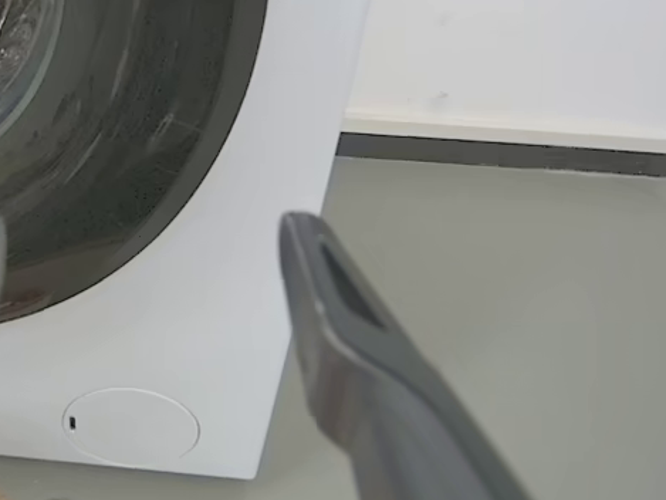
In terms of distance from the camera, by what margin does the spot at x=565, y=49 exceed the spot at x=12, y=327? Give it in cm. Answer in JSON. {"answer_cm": 58.4}
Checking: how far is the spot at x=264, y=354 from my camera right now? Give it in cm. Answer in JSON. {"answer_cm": 53.4}
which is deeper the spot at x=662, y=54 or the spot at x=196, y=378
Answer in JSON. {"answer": "spot at x=662, y=54"}
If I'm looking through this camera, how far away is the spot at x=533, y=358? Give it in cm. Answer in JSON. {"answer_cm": 87.6}
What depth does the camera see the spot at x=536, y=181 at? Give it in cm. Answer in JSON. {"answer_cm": 118.0}
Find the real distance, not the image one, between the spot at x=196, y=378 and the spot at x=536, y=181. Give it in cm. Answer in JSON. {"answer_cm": 77.8}
